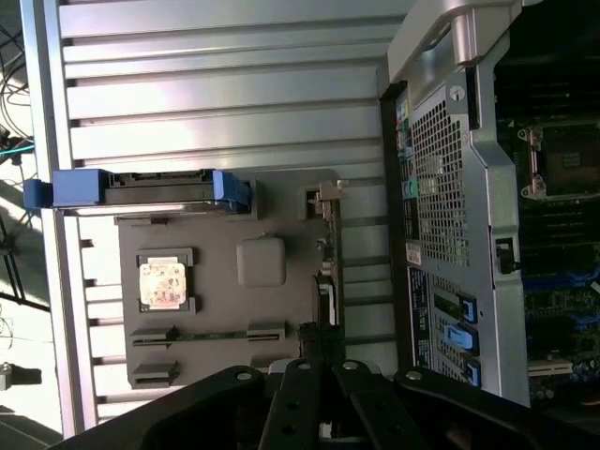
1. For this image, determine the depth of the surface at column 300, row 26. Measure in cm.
36.2
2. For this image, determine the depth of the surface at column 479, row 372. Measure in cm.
22.5
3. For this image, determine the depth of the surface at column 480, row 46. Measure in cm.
20.3
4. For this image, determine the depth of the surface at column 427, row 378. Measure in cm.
10.1
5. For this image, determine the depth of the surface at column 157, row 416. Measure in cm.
8.2
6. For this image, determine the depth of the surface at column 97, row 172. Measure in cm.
20.8
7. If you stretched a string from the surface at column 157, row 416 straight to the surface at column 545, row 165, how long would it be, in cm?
39.2
